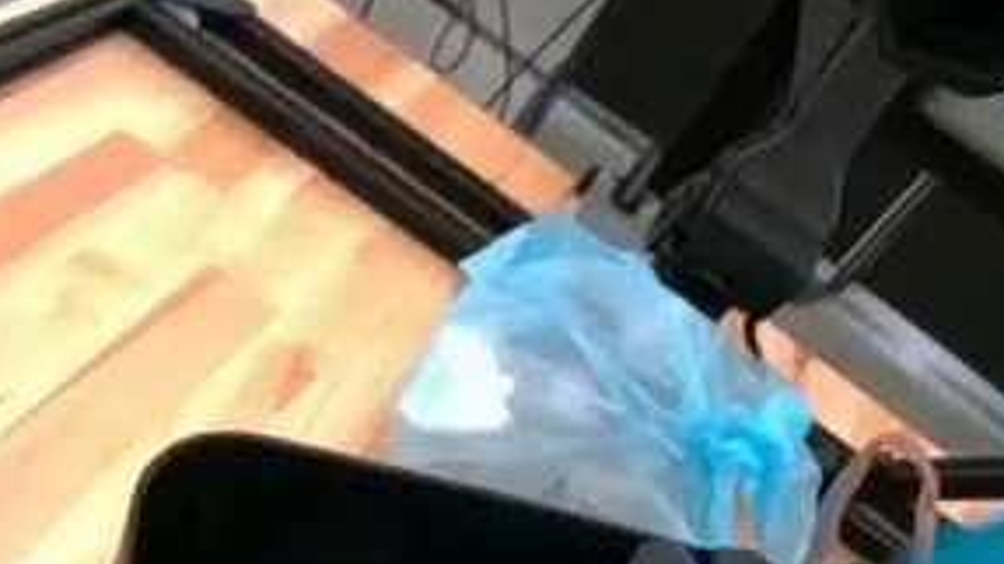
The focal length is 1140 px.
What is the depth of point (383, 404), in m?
0.591
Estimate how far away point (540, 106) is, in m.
2.435
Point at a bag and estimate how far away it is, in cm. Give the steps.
Location: (585, 401)
Endpoints: (442, 328), (806, 430)
Span in the image = sqrt((806 - 442)**2 + (430 - 328)**2) = 378 px
Real span ~ 18.4 cm
Distance = focal length * real span / span in the image = 1140 * 18.4 / 378 = 55.5 cm
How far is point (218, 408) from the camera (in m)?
0.530
